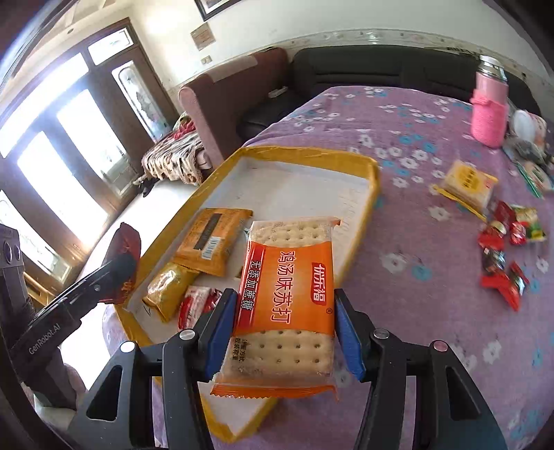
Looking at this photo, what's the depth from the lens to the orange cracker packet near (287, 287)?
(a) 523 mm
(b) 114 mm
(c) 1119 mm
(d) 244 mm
b
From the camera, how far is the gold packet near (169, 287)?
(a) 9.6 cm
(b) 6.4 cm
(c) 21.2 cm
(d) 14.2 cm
c
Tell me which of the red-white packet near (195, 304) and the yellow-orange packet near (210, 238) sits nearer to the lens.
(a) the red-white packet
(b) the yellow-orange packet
a
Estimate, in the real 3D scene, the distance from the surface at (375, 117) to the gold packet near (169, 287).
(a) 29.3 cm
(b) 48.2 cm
b
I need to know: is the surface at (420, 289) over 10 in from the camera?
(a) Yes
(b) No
b
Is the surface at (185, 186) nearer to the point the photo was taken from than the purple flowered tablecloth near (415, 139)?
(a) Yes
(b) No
b
